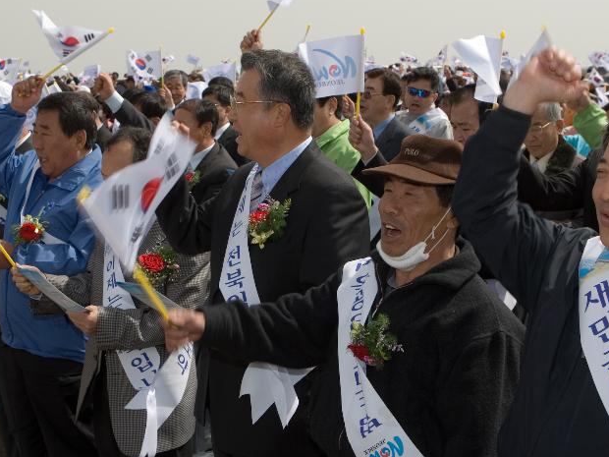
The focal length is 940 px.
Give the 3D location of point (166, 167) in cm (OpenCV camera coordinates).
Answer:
(-44, -20, 299)

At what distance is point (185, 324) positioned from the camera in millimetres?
2970

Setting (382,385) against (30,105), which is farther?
(30,105)

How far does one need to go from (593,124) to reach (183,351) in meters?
4.24

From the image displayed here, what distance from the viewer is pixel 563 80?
8.46ft

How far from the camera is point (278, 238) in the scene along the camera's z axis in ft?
12.3

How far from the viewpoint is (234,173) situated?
4.25m

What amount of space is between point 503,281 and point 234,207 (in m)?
1.47

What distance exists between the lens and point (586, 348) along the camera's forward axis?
2.47 metres

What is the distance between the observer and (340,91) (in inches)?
218

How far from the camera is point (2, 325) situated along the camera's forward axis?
4942 mm

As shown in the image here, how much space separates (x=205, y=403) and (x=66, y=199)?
4.24 ft

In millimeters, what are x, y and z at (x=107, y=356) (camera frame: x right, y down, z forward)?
(-901, 583, 4248)

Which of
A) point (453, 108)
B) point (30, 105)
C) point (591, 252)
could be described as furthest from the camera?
point (453, 108)

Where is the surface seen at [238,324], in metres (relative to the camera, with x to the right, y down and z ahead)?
(-0.22, 0.32, 3.16)

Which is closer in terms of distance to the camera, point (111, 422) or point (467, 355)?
point (467, 355)

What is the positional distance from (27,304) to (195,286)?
102cm

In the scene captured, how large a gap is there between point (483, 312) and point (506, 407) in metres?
0.30

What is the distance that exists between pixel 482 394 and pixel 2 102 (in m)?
5.17

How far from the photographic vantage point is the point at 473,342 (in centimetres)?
291

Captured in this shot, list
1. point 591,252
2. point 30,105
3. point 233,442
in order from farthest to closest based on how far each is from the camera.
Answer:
point 30,105 → point 233,442 → point 591,252

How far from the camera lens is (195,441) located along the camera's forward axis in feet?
19.2

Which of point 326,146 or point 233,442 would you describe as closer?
point 233,442
